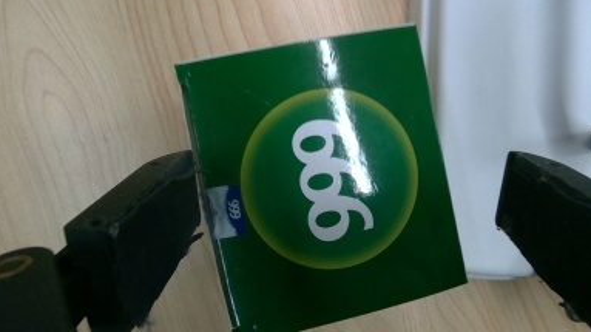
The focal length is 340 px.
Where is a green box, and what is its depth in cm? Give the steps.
Pixel: (326, 196)
Edges: (204, 203), (440, 156)
Span in the image = sqrt((440 - 204)^2 + (203 - 156)^2) = 241 px
Actual span ≈ 7.3 cm
Distance from the camera = focal length * actual span / span in the image = 340 * 7.3 / 241 = 10.3 cm
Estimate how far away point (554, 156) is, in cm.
16.2
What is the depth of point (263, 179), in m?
0.098
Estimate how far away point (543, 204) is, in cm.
7.6
